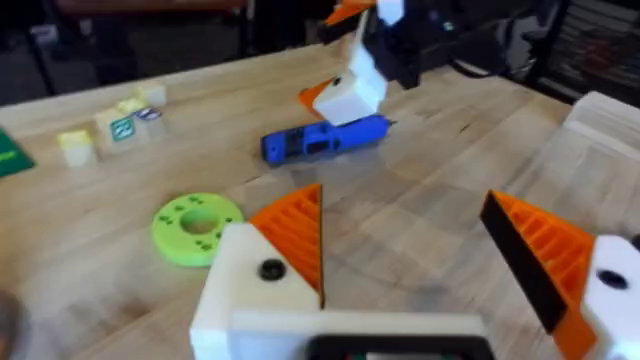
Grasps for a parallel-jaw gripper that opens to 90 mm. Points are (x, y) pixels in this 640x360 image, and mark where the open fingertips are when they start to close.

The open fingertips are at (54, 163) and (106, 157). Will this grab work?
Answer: Yes

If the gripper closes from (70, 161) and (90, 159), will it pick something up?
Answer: No

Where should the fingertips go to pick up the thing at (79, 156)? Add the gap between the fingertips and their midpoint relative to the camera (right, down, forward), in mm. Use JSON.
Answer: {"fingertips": [[54, 159], [103, 150]], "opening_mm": 52, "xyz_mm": [-289, -35, 444]}

